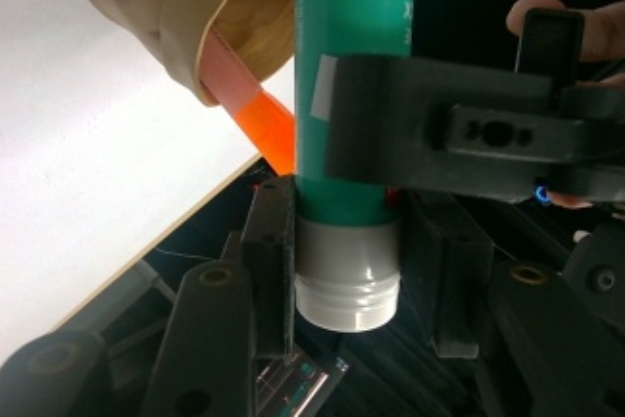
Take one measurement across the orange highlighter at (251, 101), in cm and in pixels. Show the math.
True size ≈ 1.5 cm
Edges: (233, 117), (264, 91)
Size in the image = √((264 - 233)² + (117 - 91)²) = 40 px
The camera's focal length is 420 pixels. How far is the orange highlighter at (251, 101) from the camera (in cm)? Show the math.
Depth = focal length × true size / size in the image = 420 × 1.5 / 40 = 15.8 cm
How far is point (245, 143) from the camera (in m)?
0.483
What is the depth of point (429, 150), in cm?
7.3
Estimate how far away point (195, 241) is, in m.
1.808
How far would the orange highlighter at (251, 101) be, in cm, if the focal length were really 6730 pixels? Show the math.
Depth = focal length × true size / size in the image = 6730 × 1.5 / 40 = 252.4 cm
